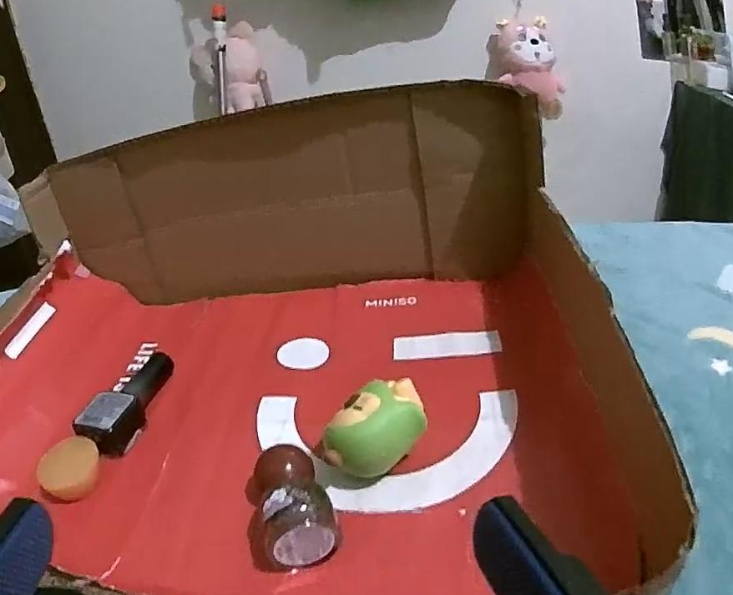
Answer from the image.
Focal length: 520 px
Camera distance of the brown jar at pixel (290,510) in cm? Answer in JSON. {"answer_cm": 17.8}
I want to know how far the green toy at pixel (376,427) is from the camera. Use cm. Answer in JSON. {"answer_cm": 20.5}
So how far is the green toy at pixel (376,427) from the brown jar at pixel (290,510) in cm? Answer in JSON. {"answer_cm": 4.9}
